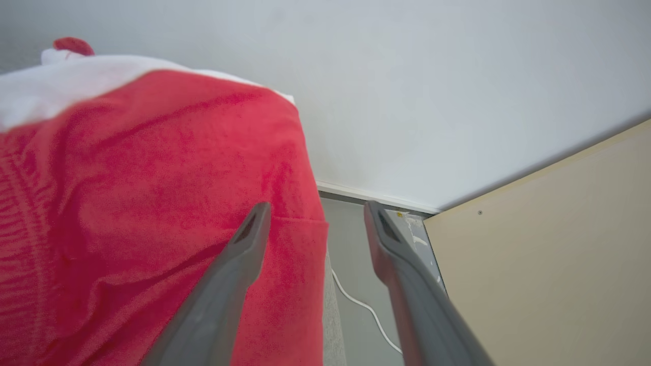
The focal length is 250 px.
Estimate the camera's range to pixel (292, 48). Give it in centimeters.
33.4 cm.

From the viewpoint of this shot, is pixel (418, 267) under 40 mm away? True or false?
False.

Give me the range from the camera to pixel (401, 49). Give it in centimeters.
35.1 cm.

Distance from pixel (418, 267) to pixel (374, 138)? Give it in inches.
17.9 in.

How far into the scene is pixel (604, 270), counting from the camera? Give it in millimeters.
462 mm.

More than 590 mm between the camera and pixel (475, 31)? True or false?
False.

